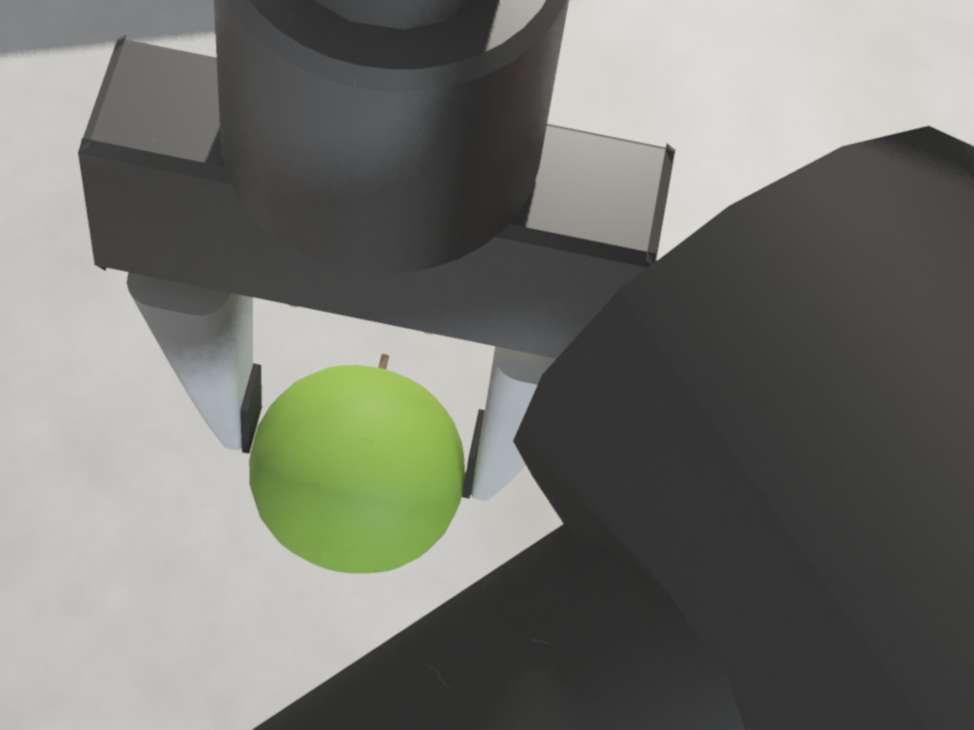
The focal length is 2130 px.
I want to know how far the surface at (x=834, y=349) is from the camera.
The surface at (x=834, y=349) sits about 13.7 inches away.

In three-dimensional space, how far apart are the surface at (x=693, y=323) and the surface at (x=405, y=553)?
About 10.3 inches.

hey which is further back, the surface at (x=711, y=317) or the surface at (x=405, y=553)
The surface at (x=405, y=553) is farther.

